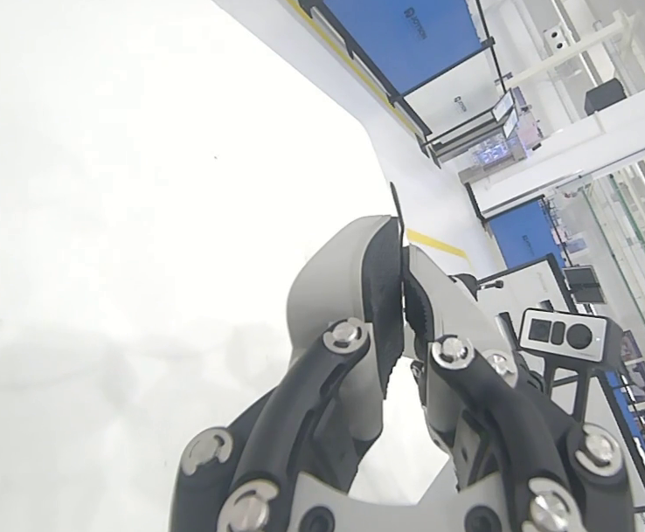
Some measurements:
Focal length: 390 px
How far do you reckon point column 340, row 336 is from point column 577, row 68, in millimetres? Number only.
4960
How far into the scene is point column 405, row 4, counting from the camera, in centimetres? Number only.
187.8
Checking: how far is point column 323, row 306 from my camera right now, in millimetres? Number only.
104
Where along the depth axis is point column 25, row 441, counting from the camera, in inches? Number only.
8.0
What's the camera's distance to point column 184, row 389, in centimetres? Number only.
27.3
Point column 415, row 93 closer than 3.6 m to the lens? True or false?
true
